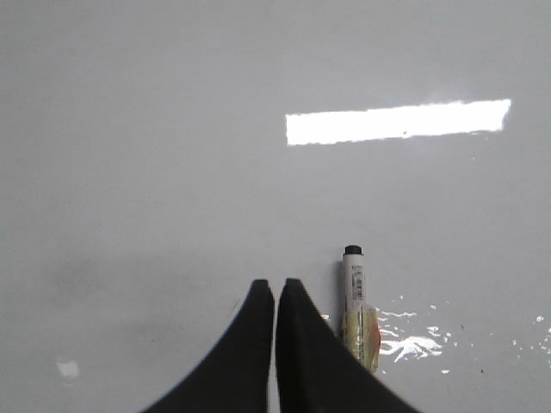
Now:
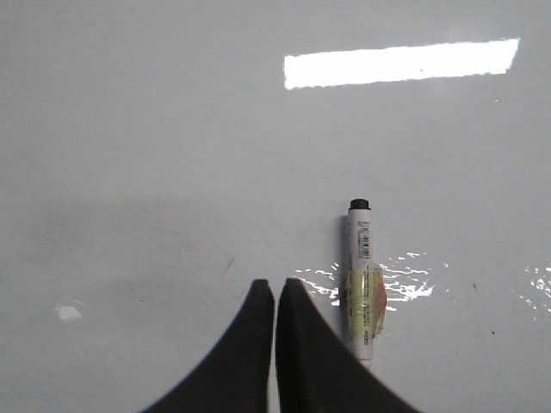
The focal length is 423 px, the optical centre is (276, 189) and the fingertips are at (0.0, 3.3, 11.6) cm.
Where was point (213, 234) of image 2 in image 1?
[219, 278]
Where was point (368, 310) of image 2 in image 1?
[363, 348]
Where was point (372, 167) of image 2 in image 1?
[365, 217]
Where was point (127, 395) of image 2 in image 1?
out of view
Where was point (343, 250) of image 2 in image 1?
[339, 293]
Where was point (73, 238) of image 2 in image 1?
[91, 283]
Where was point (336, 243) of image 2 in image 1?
[332, 287]
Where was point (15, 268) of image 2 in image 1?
[35, 311]
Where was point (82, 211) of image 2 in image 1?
[100, 257]
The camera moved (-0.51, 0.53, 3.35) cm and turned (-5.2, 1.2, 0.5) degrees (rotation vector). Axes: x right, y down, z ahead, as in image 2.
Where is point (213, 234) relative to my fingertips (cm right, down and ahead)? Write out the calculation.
Same point in image 1: (219, 278)
Lens distortion: small
Without the rotation = (219, 278) rotated by (5.2, -1.2, -0.5) degrees = (211, 239)
Disparity in y = 239 - 234 = 5 px, too small to triangulate
Depth by eye: about 31.5 cm
Right of the camera = (x - centre x) * depth / focal length = (213 - 276) * 31.5 / 423 = -4.7 cm
Down from the camera = (y - centre y) * depth / focal length = (234 - 189) * 31.5 / 423 = 3.4 cm
Offset = (right, down, depth) - fingertips = (-4.7, 3.4, 31.5) - (0.0, 3.3, 11.6) = (-4.7, 0.1, 19.9) cm
Between the fingers? no
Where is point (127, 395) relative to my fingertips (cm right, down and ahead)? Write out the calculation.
Same point in image 1: out of view, so can't triangulate
Depth by eye: about 30.0 cm
Right of the camera: about -10.4 cm
Down from the camera: about 14.4 cm
Offset = (right, down, depth) - fingertips = (-10.4, 14.4, 30.0) - (0.0, 3.3, 11.6) = (-10.4, 11.1, 18.4) cm
Between the fingers? no
